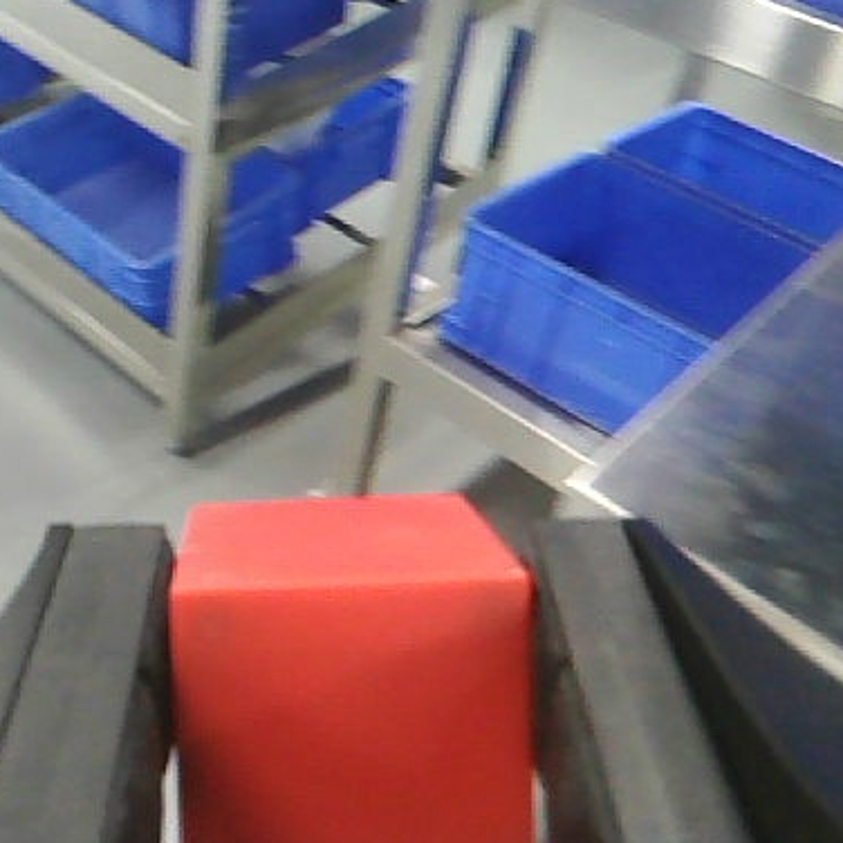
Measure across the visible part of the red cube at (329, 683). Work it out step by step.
Physical size: about 3.3 cm
Endpoints: (176, 685), (530, 681)
Size in the image = sqrt((530 - 176)^2 + (685 - 681)^2) = 354 px
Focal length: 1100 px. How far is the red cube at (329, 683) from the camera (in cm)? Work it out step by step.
Distance = focal length * physical size / size in the image = 1100 * 3.3 / 354 = 10.3 cm
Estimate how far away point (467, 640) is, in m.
0.103
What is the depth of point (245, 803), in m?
0.105
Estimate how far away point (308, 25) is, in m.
1.467
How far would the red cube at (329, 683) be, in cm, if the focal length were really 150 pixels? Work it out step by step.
Distance = focal length * physical size / size in the image = 150 * 3.3 / 354 = 1.4 cm
